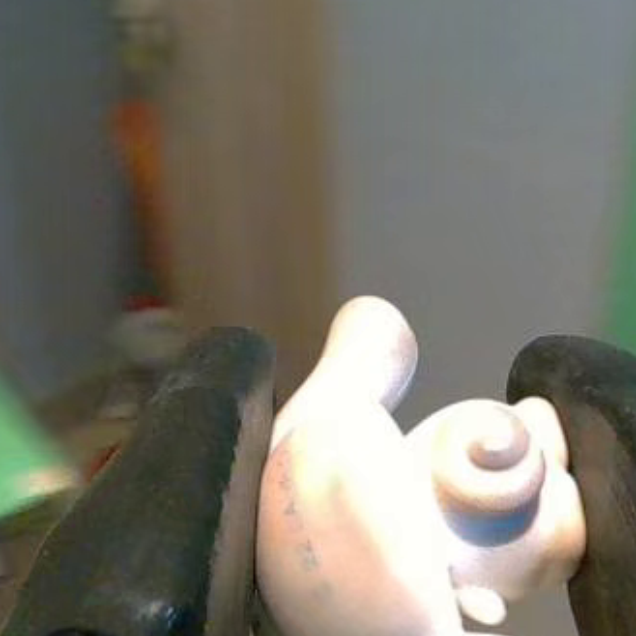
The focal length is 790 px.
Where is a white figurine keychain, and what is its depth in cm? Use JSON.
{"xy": [391, 532], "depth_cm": 6.8}
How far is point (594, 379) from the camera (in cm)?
8.3
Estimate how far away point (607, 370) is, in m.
0.084
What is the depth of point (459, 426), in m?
0.077
